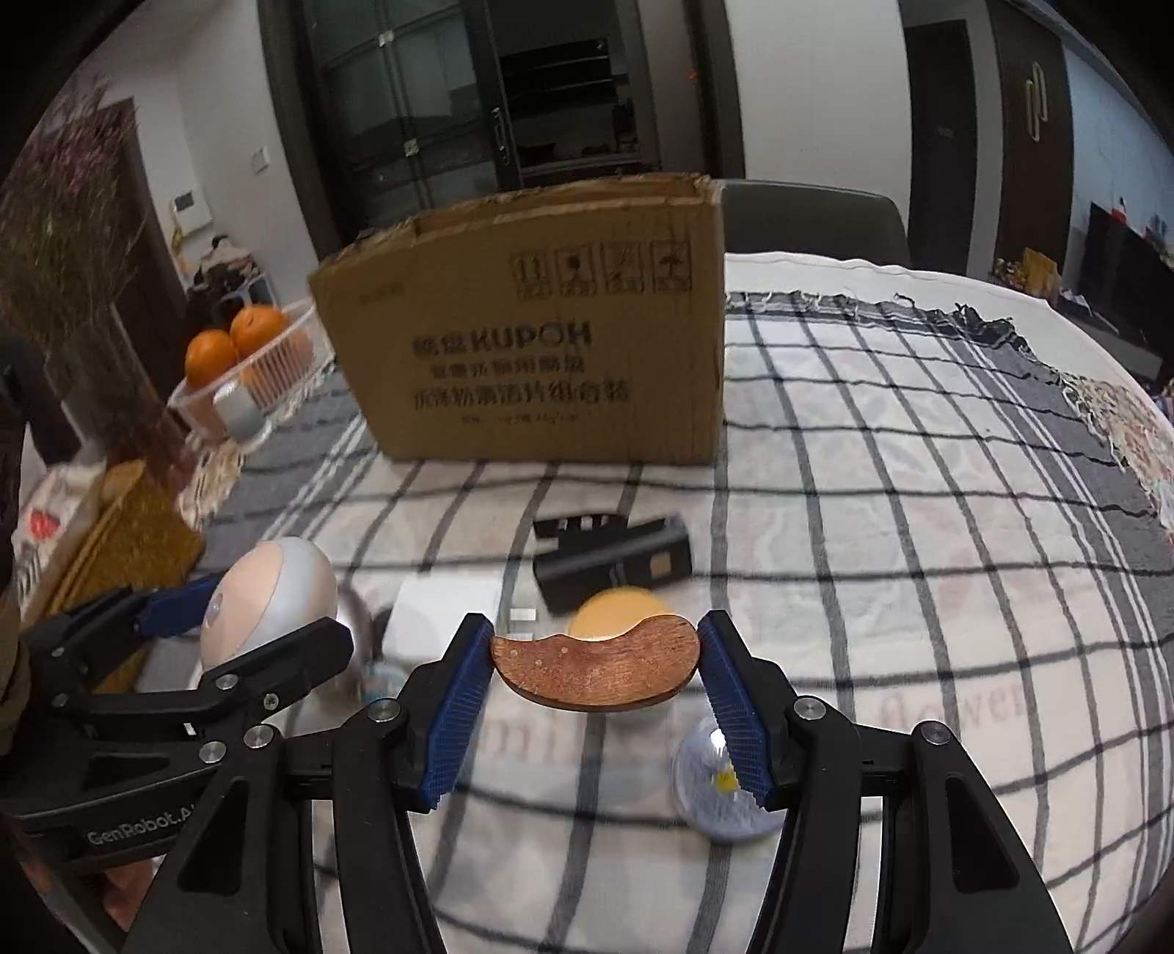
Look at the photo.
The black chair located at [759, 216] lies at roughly 57.1 centimeters from the camera.
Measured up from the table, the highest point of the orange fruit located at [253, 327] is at 11.4 centimeters.
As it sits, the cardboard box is 15.1 centimeters tall.
